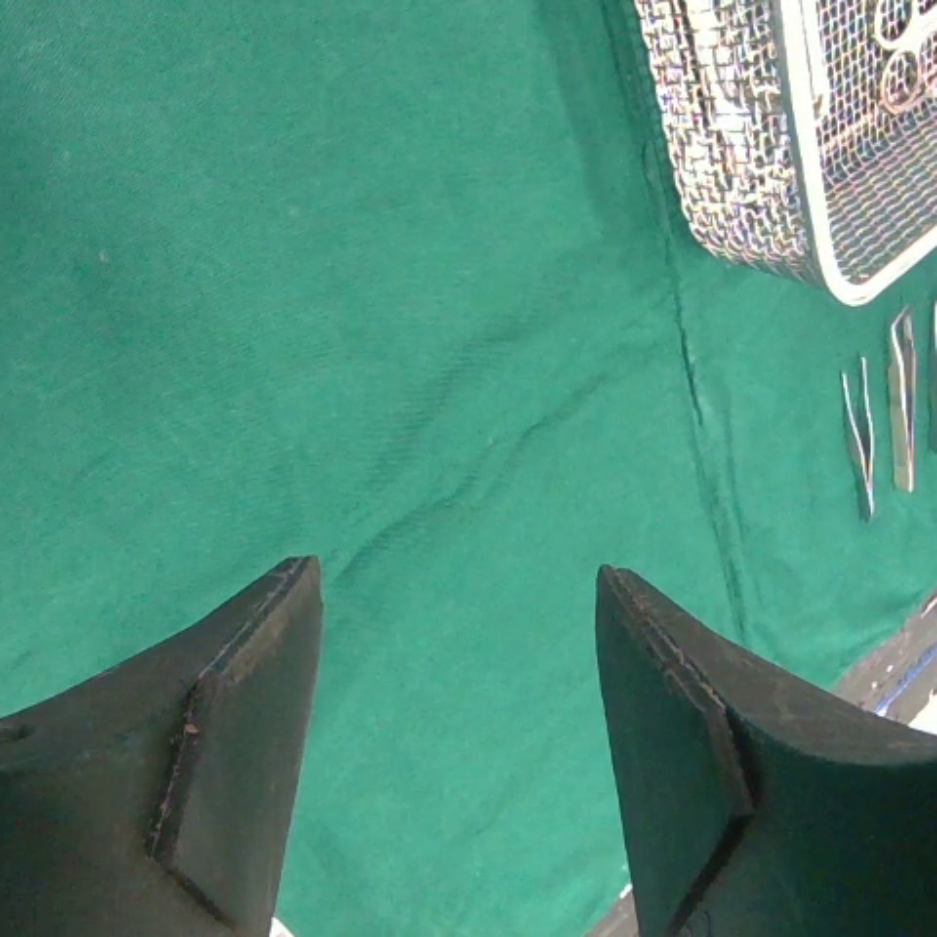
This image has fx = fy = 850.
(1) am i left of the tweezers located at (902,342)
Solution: yes
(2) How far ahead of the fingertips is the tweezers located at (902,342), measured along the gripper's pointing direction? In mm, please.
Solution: In the pointing direction, the distance still to close between the jaws and the tweezers located at (902,342) is 243 mm.
